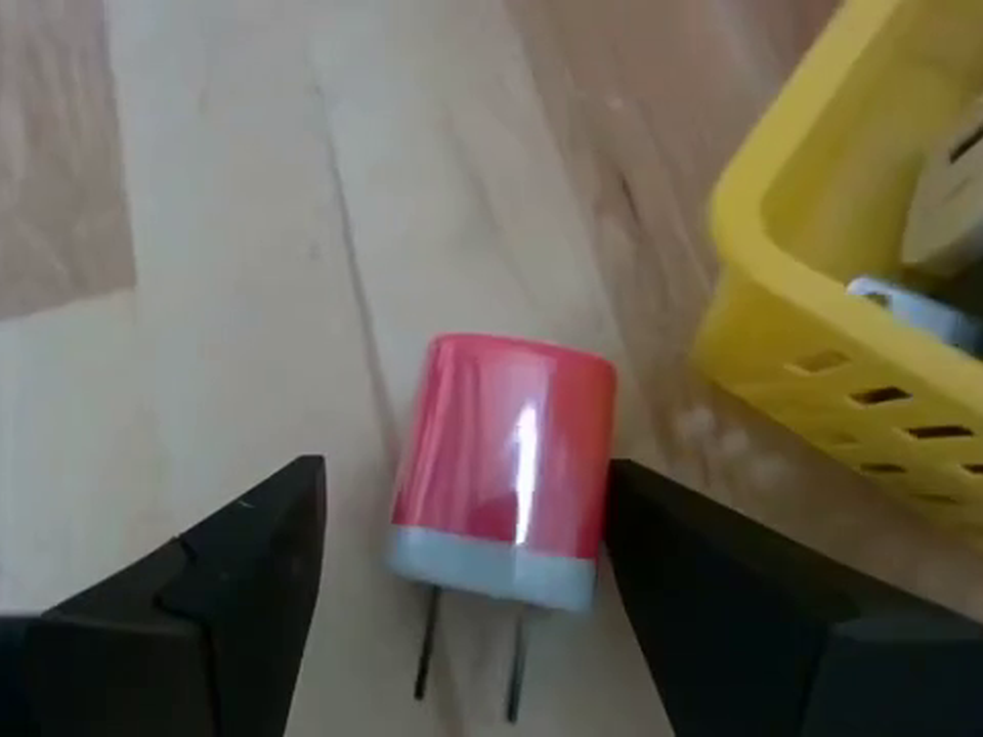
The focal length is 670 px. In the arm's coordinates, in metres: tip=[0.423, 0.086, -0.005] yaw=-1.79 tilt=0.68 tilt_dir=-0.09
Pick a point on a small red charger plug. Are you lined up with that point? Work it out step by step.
Small red charger plug: pixel (504, 471)
Where the gripper would land if lowered vertically: (467, 486)
Offset right in the picture ≈ 0.004 m
Offset up in the picture ≈ -0.001 m
Picture right, in the arm's axes = (cos(yaw), sin(yaw)) = (cos(-1.79), sin(-1.79)) = (-0.217, -0.976)
Picture up, in the arm's axes = (-sin(yaw), cos(yaw)) = (0.976, -0.217)
Move = offset right × picture right + offset up × picture up = 0.004 × (-0.217, -0.976) + (-0.001) × (0.976, -0.217) = (-0.002, -0.004) m
Target = tip + move = (0.423, 0.086) + (-0.002, -0.004) = (0.421, 0.082) m
Distance to move = √((-0.002)² + (-0.004)²) = 0.004 m
Lined up (within 0.02 m)? 0.004 < 0.02, so yes
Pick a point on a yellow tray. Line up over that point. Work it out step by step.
Yellow tray: pixel (855, 308)
Where the gripper would land if lowered vertically: (467, 486)
Offset right in the picture ≈ 0.037 m
Offset up in the picture ≈ 0.009 m
Picture right, in the arm's axes = (cos(yaw), sin(yaw)) = (cos(-1.79), sin(-1.79)) = (-0.217, -0.976)
Picture up, in the arm's axes = (-sin(yaw), cos(yaw)) = (0.976, -0.217)
Move = offset right × picture right + offset up × picture up = 0.037 × (-0.217, -0.976) + 0.009 × (0.976, -0.217) = (0.001, -0.038) m
Target = tip + move = (0.423, 0.086) + (0.001, -0.038) = (0.424, 0.048) m
Distance to move = √(0.001² + (-0.038)²) = 0.038 m
Lined up to begin with (within 0.02 m)? 0.038 ≥ 0.02, so no
